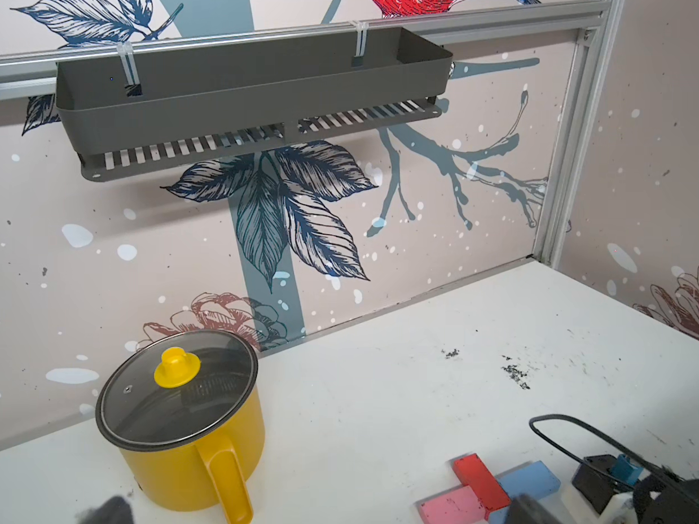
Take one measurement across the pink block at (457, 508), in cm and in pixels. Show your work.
Actual span ~ 6.4 cm
Endpoints: (423, 522), (480, 500)
Apparent span = sqrt((480 - 423)**2 + (522 - 500)**2) = 61 px
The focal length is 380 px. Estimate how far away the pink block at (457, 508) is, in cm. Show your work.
Distance from the camera = focal length * actual span / apparent span = 380 * 6.4 / 61 = 39.9 cm
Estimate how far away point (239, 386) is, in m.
0.407
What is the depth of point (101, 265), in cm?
52.2
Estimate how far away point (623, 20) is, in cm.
61.1
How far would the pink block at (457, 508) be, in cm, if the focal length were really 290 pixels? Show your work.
Distance from the camera = focal length * actual span / apparent span = 290 * 6.4 / 61 = 30.4 cm
